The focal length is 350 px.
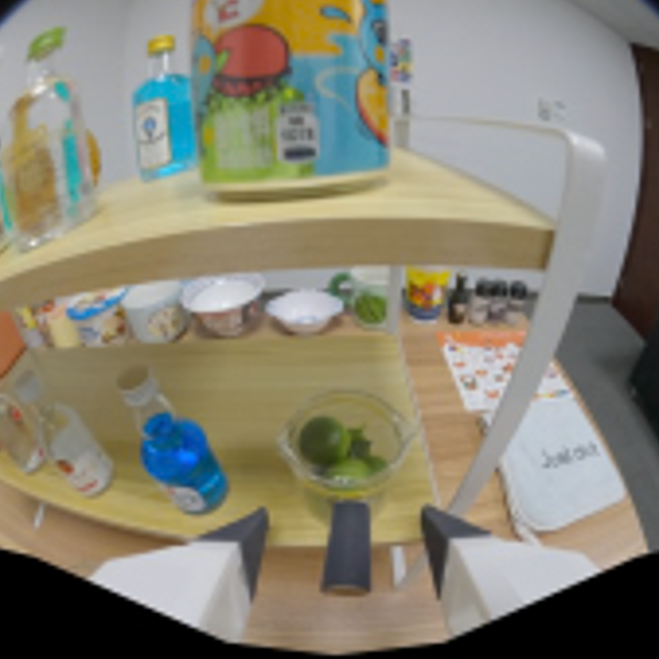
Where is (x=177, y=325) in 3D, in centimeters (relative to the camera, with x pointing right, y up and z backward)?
(-27.8, 1.0, -58.2)

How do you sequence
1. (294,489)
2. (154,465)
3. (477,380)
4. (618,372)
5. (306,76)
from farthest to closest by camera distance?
(618,372)
(477,380)
(294,489)
(154,465)
(306,76)

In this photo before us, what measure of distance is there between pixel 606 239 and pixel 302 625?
2.760 meters

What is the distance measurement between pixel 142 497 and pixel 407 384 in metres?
0.215

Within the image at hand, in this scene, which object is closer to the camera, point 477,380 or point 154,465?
point 154,465

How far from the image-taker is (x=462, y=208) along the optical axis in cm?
7.0

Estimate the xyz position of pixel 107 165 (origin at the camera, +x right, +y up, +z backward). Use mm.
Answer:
(-1210, 916, -1392)

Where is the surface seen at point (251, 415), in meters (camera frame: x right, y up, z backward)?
(-0.058, -0.063, -0.243)

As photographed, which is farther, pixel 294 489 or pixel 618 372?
pixel 618 372

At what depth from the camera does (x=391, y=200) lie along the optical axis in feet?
0.241

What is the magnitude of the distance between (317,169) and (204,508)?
18.5 centimetres

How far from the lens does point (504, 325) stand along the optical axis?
1.981 feet

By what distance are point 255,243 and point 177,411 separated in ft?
0.738

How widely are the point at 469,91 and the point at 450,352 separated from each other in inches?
66.70

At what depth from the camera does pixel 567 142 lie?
0.049 metres

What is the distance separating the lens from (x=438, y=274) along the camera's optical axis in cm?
54.2

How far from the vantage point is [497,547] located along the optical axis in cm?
7.3

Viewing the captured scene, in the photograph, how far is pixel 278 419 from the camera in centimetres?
23.8

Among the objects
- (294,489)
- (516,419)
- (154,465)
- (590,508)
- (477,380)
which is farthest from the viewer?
(477,380)

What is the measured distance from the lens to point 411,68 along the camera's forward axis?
134.4cm

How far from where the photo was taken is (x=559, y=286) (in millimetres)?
66

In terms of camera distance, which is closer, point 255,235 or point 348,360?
point 255,235

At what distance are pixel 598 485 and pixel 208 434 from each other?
0.442 meters
